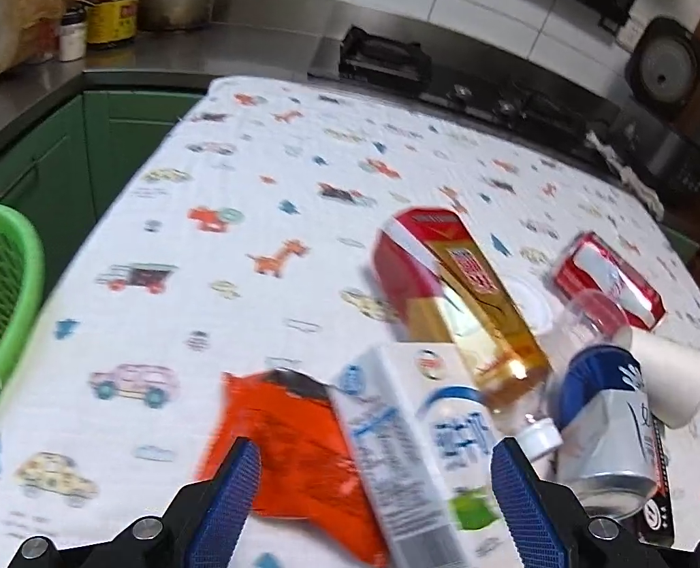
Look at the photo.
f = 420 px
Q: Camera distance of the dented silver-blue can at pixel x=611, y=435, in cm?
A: 18.7 centimeters
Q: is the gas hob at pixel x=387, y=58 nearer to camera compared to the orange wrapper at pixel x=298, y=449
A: no
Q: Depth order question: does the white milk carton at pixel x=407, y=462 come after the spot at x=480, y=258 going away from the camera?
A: no
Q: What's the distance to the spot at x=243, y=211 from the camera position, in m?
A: 0.350 meters
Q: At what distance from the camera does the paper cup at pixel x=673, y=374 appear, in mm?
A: 251 millimeters
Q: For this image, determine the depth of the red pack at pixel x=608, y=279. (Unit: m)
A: 0.323 meters
